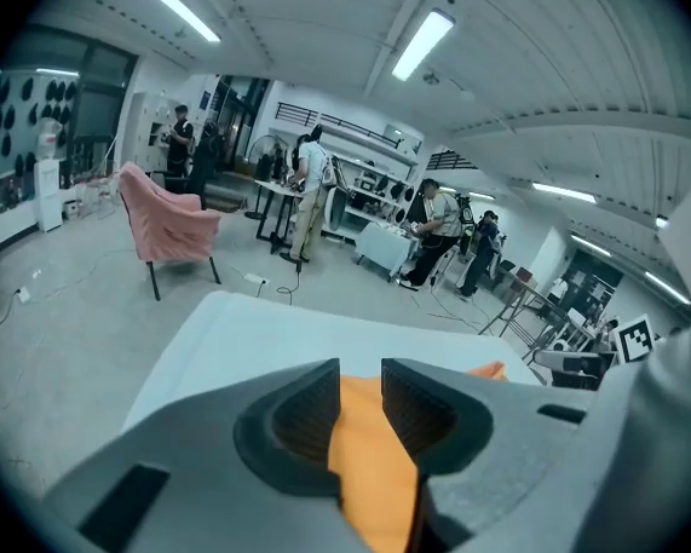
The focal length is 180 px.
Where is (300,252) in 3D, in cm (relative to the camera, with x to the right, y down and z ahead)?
(-52.4, -28.1, 209.7)

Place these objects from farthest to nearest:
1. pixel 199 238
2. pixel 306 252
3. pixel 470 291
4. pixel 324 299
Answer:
pixel 470 291, pixel 306 252, pixel 324 299, pixel 199 238

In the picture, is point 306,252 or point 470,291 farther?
point 470,291

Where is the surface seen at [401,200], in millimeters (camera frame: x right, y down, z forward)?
(998, -1383, 3049)

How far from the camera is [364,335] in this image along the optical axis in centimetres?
33.0

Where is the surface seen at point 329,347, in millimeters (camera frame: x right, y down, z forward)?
(-26, 114, 282)

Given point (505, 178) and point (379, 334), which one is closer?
point (379, 334)

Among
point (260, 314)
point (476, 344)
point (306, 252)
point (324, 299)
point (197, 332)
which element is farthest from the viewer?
point (306, 252)

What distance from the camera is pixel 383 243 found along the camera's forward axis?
234.6 centimetres

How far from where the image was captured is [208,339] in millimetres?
216

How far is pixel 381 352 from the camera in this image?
0.989ft

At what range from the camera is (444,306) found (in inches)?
93.95

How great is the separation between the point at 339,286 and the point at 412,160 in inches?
104.74

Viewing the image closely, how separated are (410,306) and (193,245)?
2.206m

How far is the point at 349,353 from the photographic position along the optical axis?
11.09 inches

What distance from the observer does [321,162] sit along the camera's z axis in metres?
1.693

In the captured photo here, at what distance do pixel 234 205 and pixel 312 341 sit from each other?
11.862 ft

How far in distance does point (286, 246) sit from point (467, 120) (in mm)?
3625

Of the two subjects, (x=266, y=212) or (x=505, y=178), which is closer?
(x=266, y=212)

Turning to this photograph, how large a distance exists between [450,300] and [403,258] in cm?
119.6

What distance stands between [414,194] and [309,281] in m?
2.507

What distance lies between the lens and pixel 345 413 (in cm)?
18.2

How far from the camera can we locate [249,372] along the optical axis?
0.203 m
